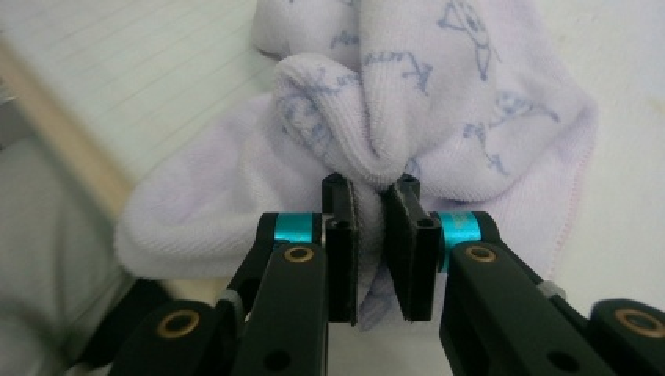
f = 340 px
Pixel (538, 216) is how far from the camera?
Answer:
132 millimetres
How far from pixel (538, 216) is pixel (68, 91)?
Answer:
237 millimetres
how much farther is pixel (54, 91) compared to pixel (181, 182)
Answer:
59 millimetres
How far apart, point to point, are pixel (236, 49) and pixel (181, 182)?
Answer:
106 millimetres
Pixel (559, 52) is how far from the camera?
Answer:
185 millimetres
